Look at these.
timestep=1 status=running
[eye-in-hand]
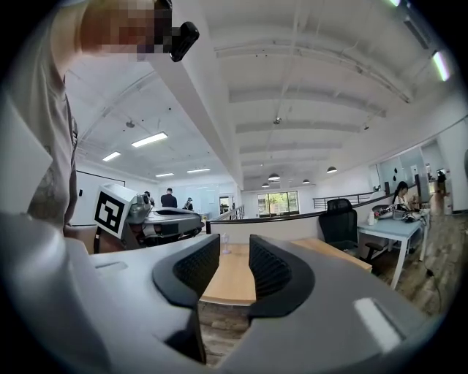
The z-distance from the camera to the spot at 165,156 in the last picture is 5.0 metres.
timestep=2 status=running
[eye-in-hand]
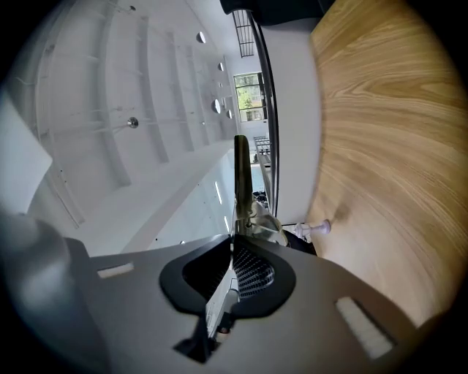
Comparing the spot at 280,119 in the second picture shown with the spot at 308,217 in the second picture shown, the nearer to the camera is the spot at 280,119 in the second picture shown.
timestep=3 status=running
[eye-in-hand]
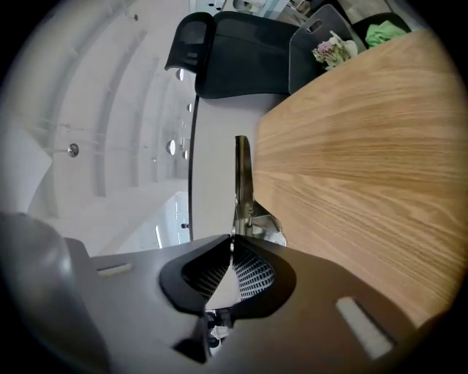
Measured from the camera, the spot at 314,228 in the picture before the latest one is 0.5 metres away.
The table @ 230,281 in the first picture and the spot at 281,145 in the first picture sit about 5.6 metres from each other.
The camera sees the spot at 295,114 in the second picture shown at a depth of 0.5 metres.
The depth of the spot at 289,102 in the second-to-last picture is 0.4 metres.
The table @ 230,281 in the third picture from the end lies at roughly 0.5 metres from the camera.
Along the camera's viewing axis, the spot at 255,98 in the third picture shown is 0.4 metres out.
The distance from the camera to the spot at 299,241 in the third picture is 0.2 metres.
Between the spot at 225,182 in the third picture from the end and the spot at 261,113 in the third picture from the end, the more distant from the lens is the spot at 225,182 in the third picture from the end.
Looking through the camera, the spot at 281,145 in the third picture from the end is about 5.0 metres away.
